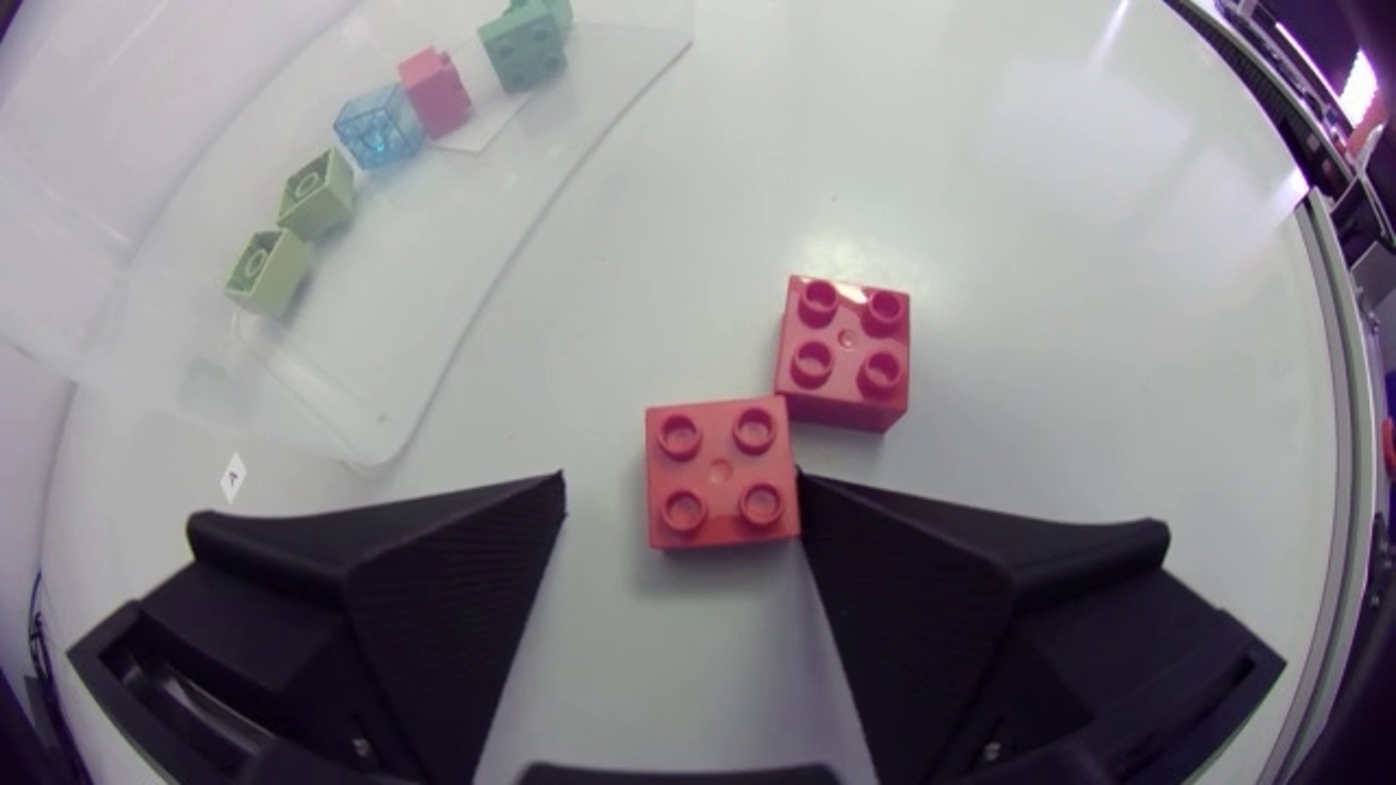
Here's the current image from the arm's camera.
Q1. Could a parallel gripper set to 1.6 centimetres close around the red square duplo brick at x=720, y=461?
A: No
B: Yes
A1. A

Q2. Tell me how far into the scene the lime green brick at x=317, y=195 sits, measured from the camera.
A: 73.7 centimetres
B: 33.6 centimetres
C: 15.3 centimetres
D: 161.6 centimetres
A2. C

